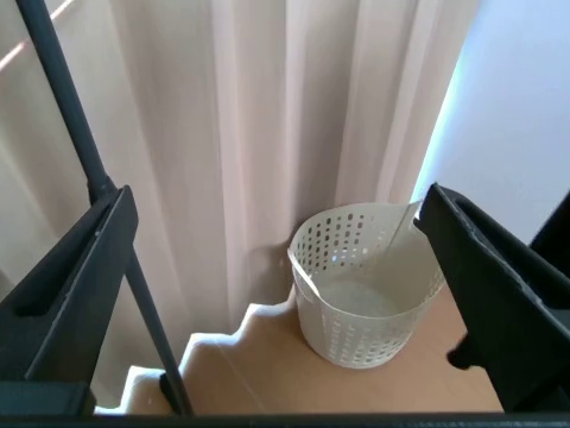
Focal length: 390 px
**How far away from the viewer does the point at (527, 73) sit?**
980 mm

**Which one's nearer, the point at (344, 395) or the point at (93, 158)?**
The point at (93, 158)

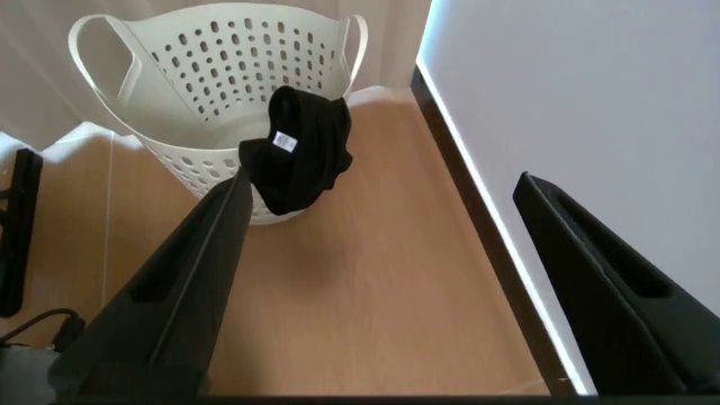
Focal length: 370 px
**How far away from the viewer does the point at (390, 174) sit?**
923 mm

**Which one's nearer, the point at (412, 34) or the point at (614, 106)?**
The point at (614, 106)

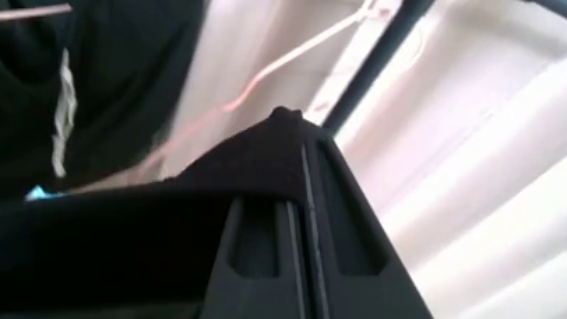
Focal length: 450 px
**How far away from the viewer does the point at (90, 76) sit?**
515 mm

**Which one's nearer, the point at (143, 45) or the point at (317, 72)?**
The point at (143, 45)

